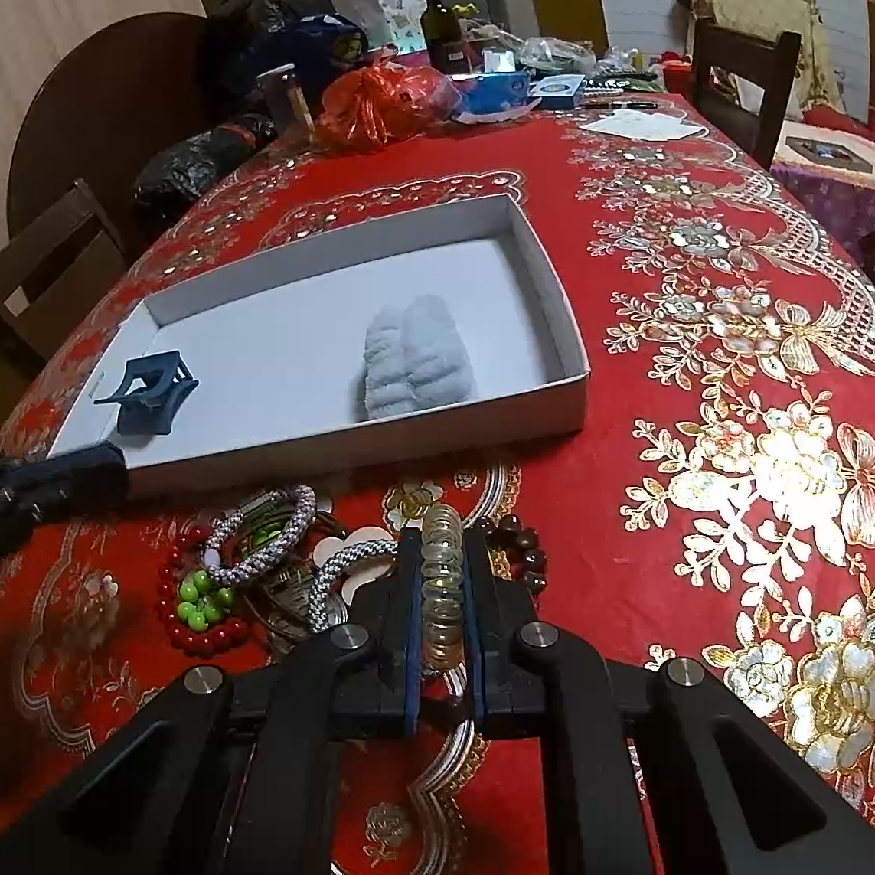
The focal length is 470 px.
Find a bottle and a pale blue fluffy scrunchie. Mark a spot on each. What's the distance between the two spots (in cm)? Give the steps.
Bottle: pixel (442, 21), depth ≈ 67.5 cm
Pale blue fluffy scrunchie: pixel (413, 358), depth ≈ 20.8 cm
Difference across the image ≈ 76.1 cm
Depth difference = 67.5 − 20.8 = 46.7 cm
Straight-line distance = √(difference across the image² + depth difference²) = √(76.1² + 46.7²) = 89.3 cm
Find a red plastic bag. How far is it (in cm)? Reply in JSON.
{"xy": [380, 93], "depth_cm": 58.7}
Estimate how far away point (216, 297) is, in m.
0.374
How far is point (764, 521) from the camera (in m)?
0.155
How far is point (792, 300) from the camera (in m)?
0.232
